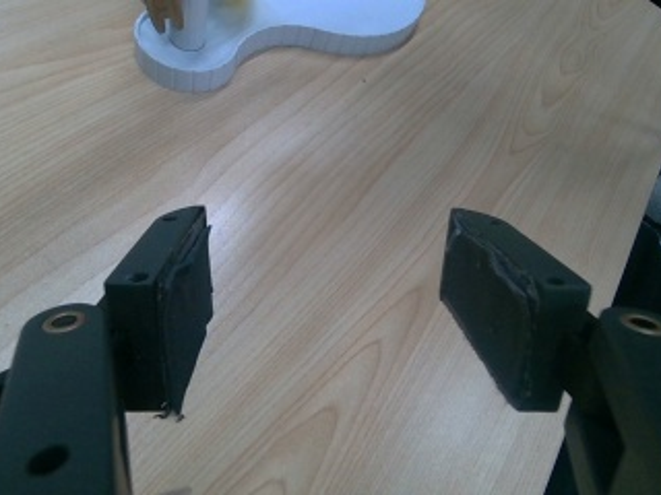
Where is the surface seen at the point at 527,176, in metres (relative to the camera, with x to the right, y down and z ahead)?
(0.131, -0.048, 0.309)

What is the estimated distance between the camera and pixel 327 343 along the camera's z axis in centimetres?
20.8

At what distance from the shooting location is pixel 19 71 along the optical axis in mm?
221

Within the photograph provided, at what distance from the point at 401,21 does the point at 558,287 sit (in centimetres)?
30.0

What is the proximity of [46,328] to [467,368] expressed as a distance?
7.85 inches

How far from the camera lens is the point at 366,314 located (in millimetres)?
221

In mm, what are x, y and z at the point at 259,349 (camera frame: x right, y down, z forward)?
(-32, 45, 196)

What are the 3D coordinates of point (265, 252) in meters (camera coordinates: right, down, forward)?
(-0.032, 0.003, 0.219)

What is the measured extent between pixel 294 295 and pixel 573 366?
146 millimetres

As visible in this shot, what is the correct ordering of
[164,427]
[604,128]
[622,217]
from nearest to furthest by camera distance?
[164,427] < [622,217] < [604,128]

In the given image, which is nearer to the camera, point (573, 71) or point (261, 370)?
point (261, 370)

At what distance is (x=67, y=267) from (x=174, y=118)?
0.10m

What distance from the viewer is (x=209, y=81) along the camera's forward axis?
0.822 ft

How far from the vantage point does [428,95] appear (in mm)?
317

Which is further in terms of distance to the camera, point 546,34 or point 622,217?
point 546,34

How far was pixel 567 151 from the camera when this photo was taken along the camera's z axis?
1.105 feet

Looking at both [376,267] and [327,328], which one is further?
[376,267]

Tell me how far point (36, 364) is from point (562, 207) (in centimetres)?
31.6

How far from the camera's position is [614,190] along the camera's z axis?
33.2 cm

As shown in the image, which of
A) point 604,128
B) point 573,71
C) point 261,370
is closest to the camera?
point 261,370

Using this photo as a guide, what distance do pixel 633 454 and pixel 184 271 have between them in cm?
7.5

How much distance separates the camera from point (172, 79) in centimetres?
24.3

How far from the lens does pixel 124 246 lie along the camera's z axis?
197 millimetres
